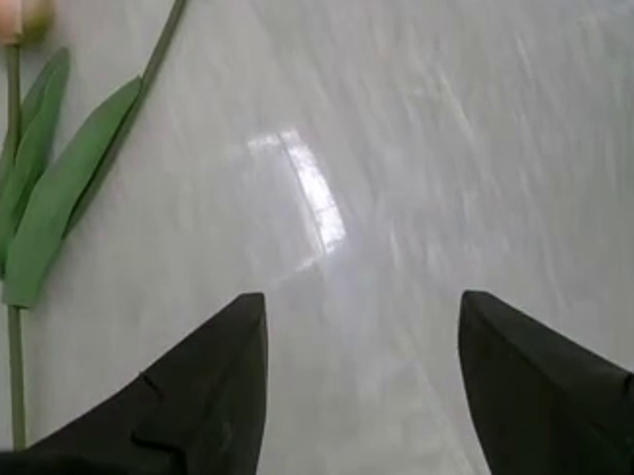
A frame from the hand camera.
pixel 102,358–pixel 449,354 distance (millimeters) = 137
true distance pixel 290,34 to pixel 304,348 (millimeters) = 137
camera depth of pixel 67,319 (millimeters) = 242
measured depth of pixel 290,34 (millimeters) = 278
